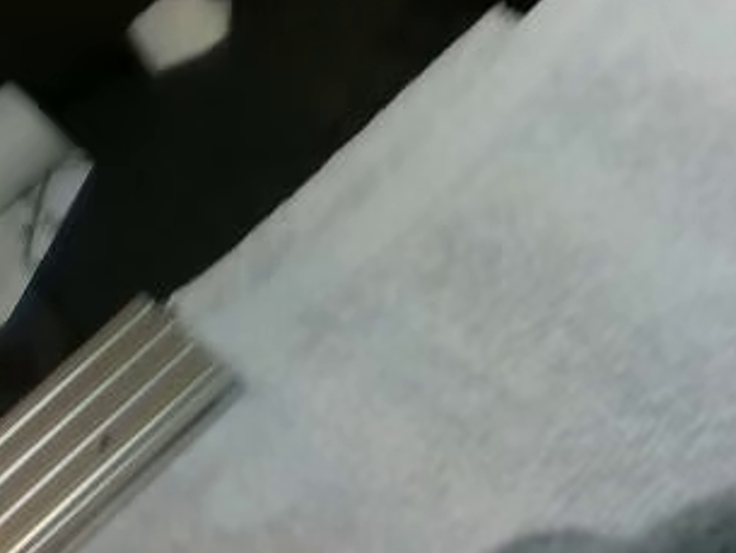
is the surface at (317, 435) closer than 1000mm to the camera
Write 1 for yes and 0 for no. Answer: 1
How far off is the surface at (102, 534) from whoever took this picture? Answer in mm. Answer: about 618mm
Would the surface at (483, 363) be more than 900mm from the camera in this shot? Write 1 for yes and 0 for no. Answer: 0
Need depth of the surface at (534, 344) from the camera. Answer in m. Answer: about 0.586m
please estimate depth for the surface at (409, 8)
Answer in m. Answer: about 1.133m
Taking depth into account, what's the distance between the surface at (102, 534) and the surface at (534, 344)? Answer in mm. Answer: about 198mm
